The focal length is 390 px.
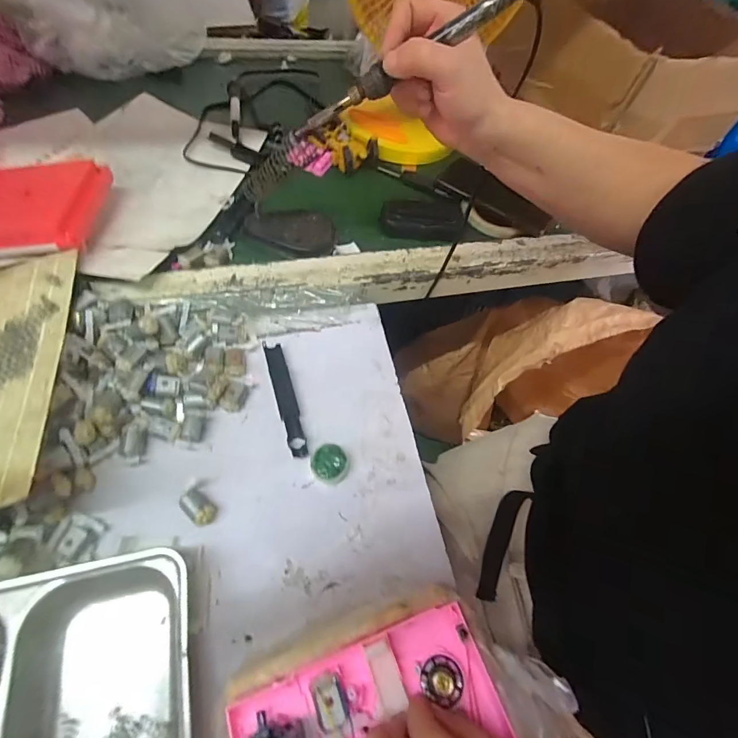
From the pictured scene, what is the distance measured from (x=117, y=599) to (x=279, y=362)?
0.234 meters

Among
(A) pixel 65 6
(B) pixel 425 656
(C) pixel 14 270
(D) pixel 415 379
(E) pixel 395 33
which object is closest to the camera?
(B) pixel 425 656

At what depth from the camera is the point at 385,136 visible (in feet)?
1.860

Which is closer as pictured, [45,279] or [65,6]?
[45,279]

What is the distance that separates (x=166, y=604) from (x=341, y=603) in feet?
0.441

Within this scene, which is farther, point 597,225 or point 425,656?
point 597,225

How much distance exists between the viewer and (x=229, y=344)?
0.399m

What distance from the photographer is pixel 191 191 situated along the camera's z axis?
504 mm

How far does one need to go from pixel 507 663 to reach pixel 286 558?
0.583 feet

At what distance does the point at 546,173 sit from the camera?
0.365 meters

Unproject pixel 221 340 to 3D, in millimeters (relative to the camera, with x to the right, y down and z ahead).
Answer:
(-152, -30, 397)

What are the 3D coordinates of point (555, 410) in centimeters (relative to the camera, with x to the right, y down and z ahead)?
(43.4, 9.6, 94.4)

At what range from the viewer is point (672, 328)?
48.7cm

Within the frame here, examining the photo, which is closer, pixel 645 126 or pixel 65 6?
pixel 645 126

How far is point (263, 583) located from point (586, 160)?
45.4 centimetres

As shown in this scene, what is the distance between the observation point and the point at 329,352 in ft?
1.363

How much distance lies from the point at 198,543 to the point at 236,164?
0.479 m

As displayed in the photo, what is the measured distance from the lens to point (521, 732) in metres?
0.258

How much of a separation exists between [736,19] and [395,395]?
0.683 meters

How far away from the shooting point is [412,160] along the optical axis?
59.2 centimetres

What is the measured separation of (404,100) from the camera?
1.105 feet

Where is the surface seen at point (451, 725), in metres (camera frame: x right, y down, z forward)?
(0.046, 0.204, 0.226)

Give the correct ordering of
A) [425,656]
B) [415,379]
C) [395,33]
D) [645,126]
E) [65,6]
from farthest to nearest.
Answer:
1. [415,379]
2. [65,6]
3. [645,126]
4. [395,33]
5. [425,656]
